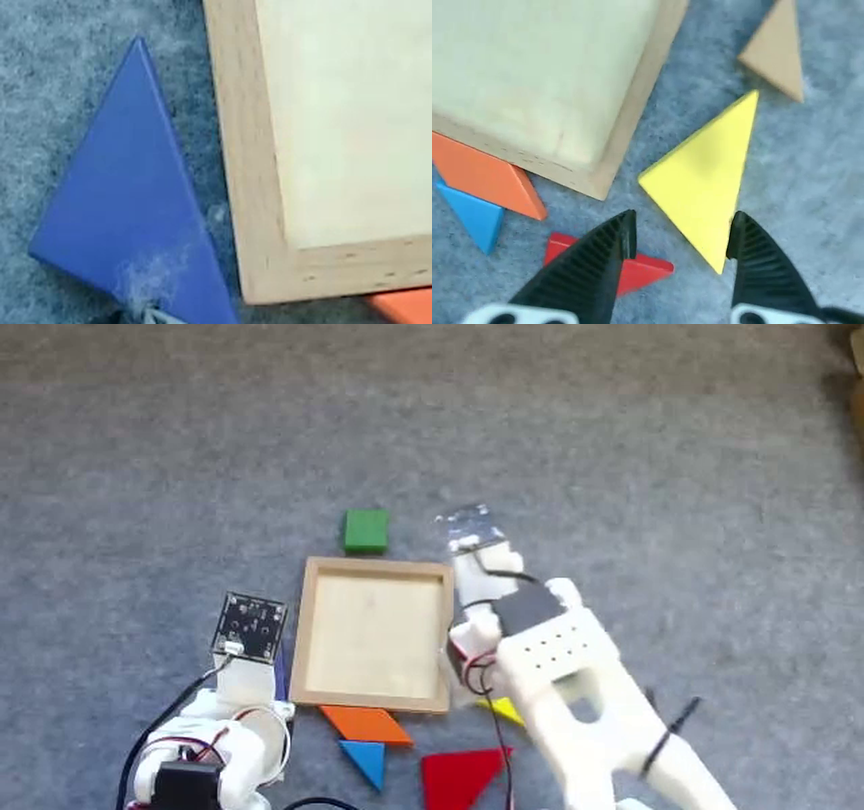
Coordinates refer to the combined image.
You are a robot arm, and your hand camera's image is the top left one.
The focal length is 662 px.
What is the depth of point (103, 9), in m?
0.133
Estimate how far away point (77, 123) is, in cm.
13.2
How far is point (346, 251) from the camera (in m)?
0.121
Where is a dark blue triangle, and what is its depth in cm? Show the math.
Pixel: (134, 201)
Endpoints: (30, 249), (194, 194)
Apparent span = sqrt((194 - 30)^2 + (249 - 194)^2) = 173 px
Physical span ≈ 3.2 cm
Depth = focal length * physical span / apparent span = 662 * 3.2 / 173 = 12.2 cm
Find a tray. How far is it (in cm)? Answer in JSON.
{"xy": [221, 91], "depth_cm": 12.6}
